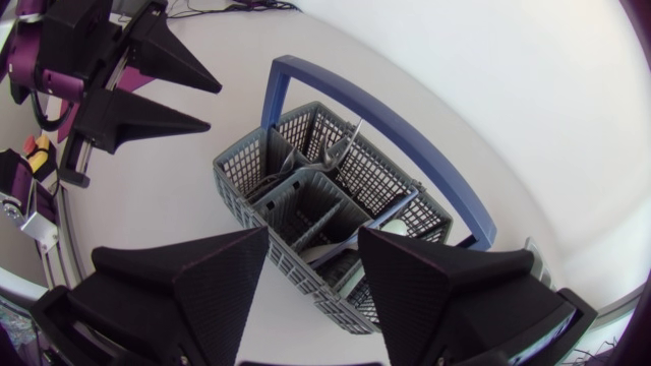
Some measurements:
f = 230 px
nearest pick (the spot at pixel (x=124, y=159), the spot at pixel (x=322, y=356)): the spot at pixel (x=322, y=356)
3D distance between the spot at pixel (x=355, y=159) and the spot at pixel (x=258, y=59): 40 centimeters
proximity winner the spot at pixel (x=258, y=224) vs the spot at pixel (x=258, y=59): the spot at pixel (x=258, y=224)
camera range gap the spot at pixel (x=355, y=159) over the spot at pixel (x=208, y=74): 12 centimeters
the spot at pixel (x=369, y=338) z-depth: 24 centimeters
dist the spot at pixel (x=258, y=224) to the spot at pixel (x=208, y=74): 13 centimeters
